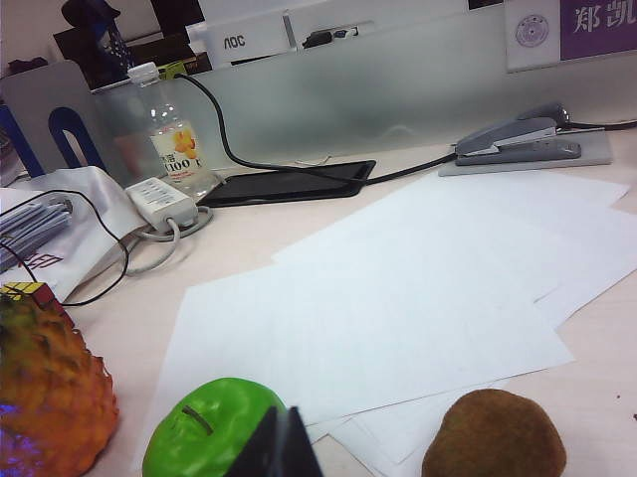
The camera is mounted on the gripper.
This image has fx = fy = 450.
**Question:** How much extra depth does the spot at pixel (215, 367) have over the spot at pixel (50, 360) (cm)? Number only.
**Answer:** 9

**Question:** i need the depth for the spot at pixel (223, 194)
Measure in cm. Number only.
**Answer:** 69

**Question:** Could you check if the spot at pixel (176, 46) is closer to the camera than 51 centimeters?
**Answer:** No.

**Question:** Work out how far the spot at pixel (127, 370) is from the camera's viewpoint. Measure in cm. Number only.
**Answer:** 39

**Question:** For the log: distance between the spot at pixel (50, 360) and the spot at pixel (176, 46) (cm)? Number only.
**Answer:** 90

